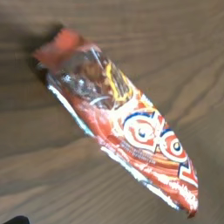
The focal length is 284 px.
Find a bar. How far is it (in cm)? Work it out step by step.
Position in the image: (135, 137)
Edge pixels: (48, 42), (198, 203)
Size in the image = √((198 - 48)² + (203 - 42)²) = 220 px
True size ≈ 16.5 cm
Distance from the camera = focal length × true size / size in the image = 284 × 16.5 / 220 = 21.3 cm
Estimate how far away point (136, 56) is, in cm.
23.4
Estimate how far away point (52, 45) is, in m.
0.174
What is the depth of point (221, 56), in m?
0.345
